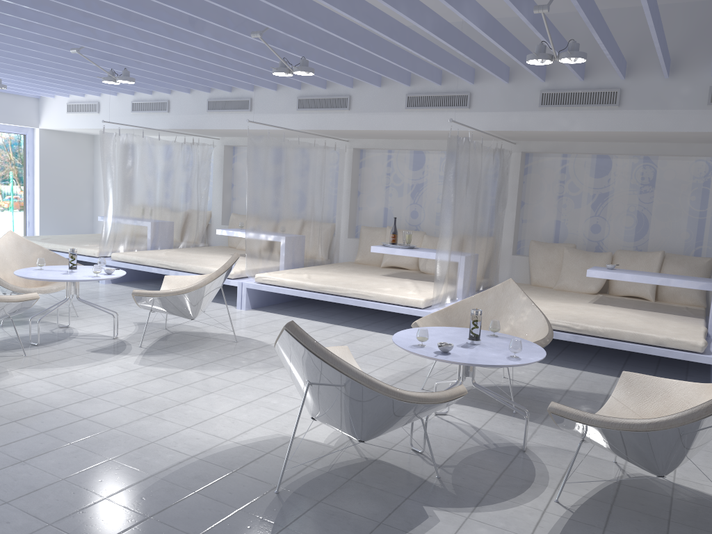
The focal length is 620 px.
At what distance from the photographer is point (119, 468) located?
281 cm

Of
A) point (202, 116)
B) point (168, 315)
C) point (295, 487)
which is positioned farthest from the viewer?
point (202, 116)

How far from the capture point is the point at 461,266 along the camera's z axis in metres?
5.95

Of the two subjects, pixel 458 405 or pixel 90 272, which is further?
pixel 90 272

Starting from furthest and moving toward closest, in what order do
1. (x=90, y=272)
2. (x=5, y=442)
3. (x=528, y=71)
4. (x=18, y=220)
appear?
(x=18, y=220) > (x=528, y=71) > (x=90, y=272) > (x=5, y=442)

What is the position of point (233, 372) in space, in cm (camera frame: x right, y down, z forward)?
(-87, 74, 436)

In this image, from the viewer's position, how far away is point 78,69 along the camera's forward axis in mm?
6998

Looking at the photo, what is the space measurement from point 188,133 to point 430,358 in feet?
22.3

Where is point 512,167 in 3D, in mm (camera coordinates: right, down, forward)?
(1782, -1131, 7038)

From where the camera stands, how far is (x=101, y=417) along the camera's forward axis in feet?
11.1

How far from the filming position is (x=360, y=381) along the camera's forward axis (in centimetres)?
252

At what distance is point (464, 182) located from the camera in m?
5.60

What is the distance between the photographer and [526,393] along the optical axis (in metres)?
4.28

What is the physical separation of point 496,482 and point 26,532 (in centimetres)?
198

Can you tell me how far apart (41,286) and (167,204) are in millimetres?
2942

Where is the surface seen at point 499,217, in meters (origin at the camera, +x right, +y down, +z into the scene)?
(1.55, -0.54, 6.66)

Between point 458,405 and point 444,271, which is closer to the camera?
point 458,405

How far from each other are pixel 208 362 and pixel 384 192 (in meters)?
4.17

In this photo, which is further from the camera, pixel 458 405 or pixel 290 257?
pixel 290 257

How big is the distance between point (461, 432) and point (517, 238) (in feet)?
13.7

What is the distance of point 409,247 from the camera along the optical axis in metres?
6.58

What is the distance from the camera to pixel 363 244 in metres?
7.92

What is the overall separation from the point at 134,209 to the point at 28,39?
9.22ft
